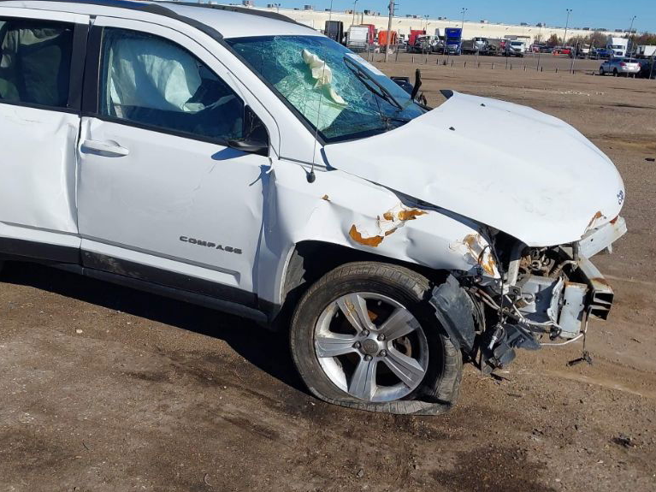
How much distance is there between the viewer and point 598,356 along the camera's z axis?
478cm

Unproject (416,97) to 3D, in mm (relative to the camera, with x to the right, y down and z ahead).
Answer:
(651, -1092, 5454)

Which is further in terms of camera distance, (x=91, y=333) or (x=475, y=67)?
(x=475, y=67)

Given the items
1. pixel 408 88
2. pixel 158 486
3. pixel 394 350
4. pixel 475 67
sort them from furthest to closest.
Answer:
1. pixel 475 67
2. pixel 408 88
3. pixel 394 350
4. pixel 158 486

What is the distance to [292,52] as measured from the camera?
4523 millimetres

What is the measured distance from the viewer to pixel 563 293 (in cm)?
377

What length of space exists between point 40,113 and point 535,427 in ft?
11.0

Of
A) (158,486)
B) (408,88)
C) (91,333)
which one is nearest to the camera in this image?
(158,486)

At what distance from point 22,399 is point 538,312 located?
272cm

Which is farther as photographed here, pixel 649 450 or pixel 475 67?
pixel 475 67

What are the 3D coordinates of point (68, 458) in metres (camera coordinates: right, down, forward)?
(-1.20, 0.98, 3.42)

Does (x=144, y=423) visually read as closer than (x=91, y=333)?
Yes

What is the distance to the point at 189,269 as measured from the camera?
4194mm

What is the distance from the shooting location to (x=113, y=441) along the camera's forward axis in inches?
141

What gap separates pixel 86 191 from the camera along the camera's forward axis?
14.1 ft

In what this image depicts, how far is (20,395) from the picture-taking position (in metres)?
3.93

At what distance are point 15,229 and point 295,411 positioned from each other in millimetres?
2155

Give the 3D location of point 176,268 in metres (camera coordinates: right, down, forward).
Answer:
(-0.87, 0.13, 4.23)

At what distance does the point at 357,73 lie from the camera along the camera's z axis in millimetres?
4931

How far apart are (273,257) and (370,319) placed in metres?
0.60

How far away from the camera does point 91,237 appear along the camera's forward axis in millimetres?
4411

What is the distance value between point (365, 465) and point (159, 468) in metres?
0.95

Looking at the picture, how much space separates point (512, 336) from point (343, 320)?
0.89 metres
